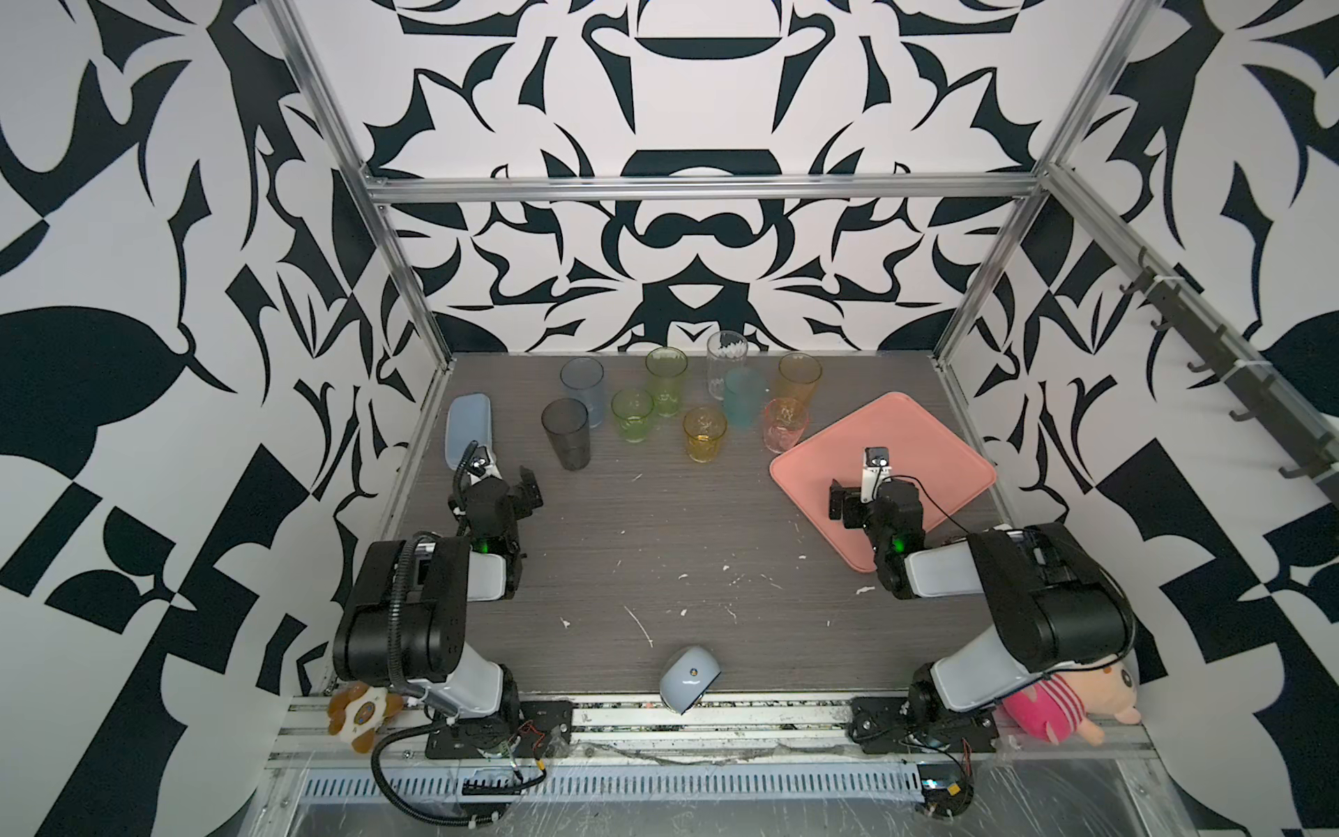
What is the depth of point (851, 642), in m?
0.84
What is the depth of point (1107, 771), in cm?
73.0
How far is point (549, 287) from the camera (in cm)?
114.8
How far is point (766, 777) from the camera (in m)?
0.72
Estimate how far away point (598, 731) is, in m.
0.77
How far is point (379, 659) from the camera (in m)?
0.45
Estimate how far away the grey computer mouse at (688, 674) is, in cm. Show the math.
Opposite edges: (663, 699), (713, 649)
Real size ≈ 9.5 cm
Size in pixels = √((713 - 663)² + (699 - 649)²) = 71 px
Focal length ≈ 530 px
Depth = focal length × real size / size in pixels = 530 × 9.5 / 71 = 70.9 cm
